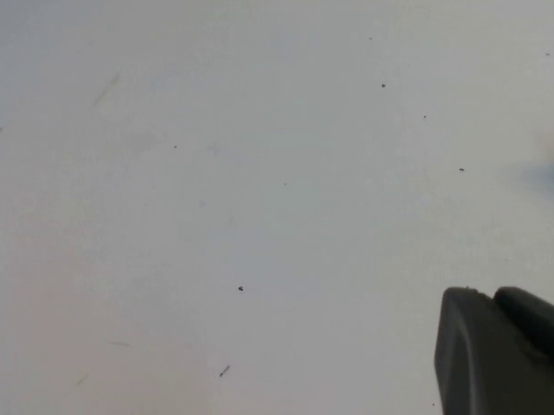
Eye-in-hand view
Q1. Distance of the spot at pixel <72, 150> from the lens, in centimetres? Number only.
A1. 39.6

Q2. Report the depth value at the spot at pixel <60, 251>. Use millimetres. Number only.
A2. 328

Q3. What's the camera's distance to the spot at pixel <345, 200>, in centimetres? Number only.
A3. 32.8

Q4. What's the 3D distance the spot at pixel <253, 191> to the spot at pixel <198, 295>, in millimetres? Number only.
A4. 83

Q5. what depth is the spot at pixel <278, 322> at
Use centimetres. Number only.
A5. 27.1

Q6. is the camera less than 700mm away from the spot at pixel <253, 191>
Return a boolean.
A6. True

